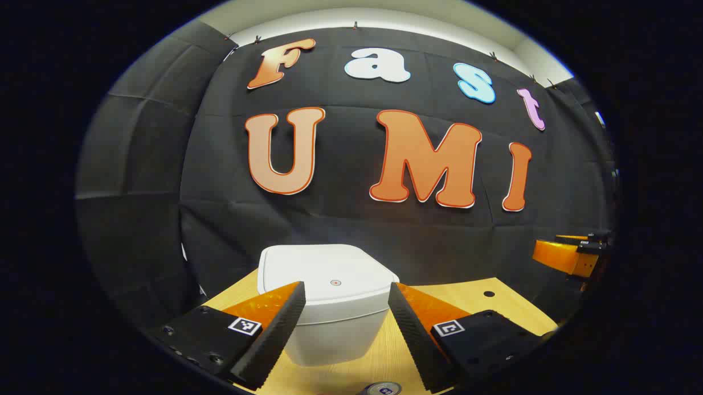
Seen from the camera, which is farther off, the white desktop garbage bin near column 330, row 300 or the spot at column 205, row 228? the spot at column 205, row 228
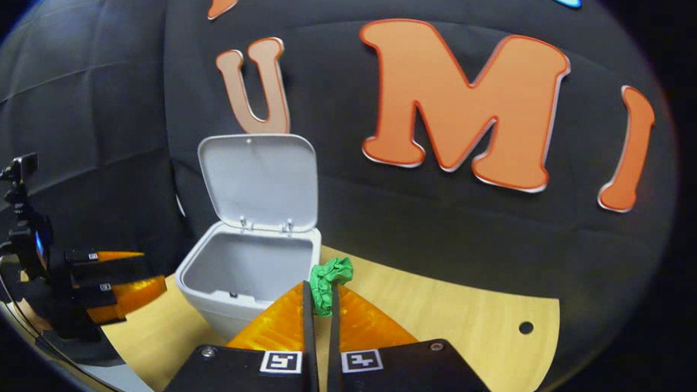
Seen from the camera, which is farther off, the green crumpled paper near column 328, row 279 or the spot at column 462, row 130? the spot at column 462, row 130
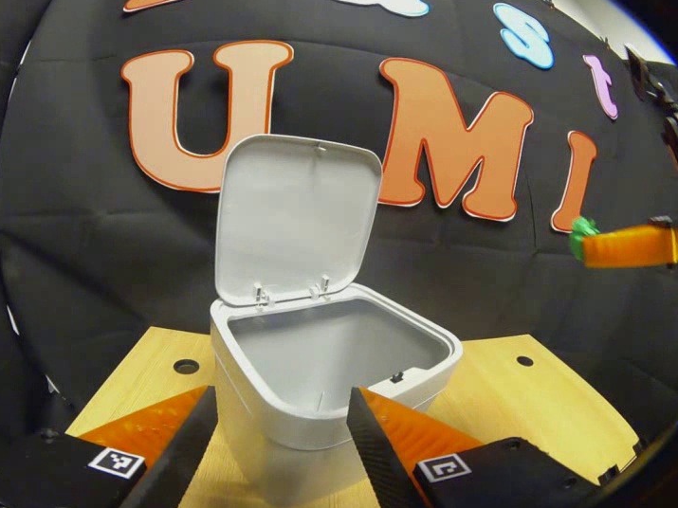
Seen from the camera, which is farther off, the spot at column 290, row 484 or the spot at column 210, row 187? the spot at column 210, row 187
